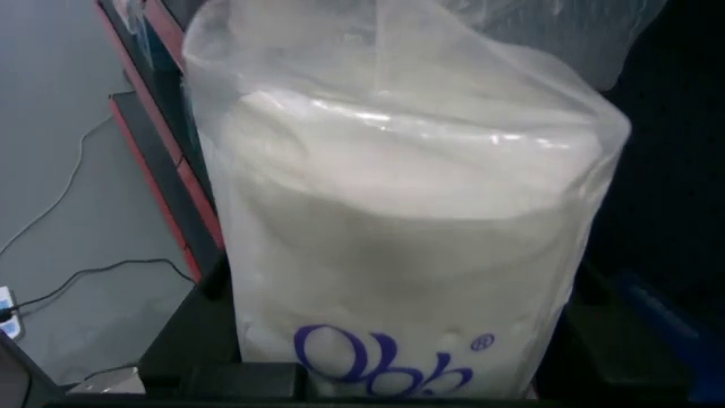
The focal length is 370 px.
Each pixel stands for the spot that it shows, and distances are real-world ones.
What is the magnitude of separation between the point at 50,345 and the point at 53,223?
0.36 metres

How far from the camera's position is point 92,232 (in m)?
1.17

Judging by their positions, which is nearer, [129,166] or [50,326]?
[50,326]

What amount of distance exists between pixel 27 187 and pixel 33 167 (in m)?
0.07

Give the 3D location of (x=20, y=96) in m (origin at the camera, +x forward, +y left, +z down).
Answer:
(1.242, 1.115, -0.354)

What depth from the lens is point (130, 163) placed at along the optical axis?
4.361 feet

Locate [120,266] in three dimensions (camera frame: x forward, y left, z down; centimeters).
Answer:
(115.6, 73.4, 19.5)

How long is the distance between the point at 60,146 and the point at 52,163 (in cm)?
6.9

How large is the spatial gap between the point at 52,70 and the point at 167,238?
0.72m

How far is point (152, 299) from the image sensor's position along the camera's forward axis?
1.15 metres

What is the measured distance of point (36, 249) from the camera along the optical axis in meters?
1.09

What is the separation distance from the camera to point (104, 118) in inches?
53.25

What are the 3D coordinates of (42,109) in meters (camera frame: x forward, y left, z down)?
(1.265, 1.065, -0.319)

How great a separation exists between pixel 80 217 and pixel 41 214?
97 millimetres

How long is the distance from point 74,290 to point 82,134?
55.6 cm

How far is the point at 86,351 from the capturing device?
1023 millimetres

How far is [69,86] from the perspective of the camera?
1.33 metres

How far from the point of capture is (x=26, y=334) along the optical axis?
990mm

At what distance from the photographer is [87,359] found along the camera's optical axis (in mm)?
1016
